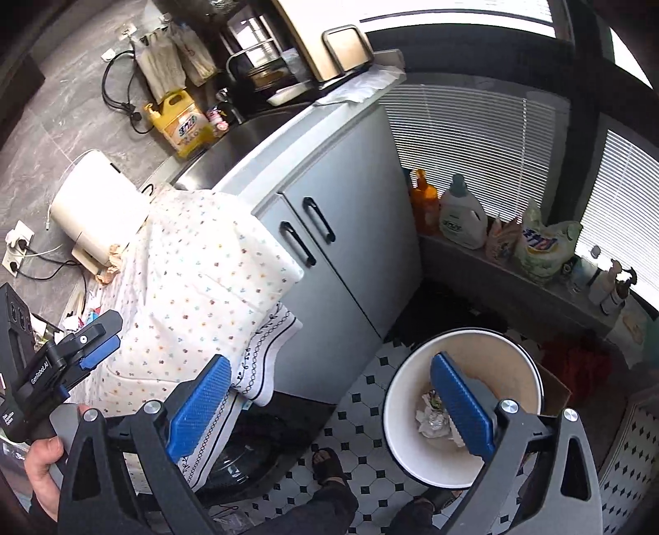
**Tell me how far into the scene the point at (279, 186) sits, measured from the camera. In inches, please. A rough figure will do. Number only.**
15

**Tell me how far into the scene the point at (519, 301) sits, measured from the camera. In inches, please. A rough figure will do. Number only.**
27

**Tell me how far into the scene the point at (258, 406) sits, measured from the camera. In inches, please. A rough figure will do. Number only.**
23

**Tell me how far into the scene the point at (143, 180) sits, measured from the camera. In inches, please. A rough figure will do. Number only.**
24

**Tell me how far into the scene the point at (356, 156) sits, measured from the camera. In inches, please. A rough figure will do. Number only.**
19

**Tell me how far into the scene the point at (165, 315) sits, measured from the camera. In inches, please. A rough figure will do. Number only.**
12

